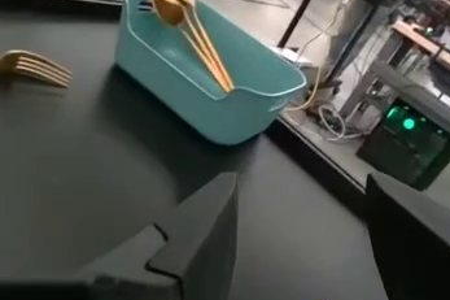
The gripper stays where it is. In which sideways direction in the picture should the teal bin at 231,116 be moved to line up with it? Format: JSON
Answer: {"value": "right"}
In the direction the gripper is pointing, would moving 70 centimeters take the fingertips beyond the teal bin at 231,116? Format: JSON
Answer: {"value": true}
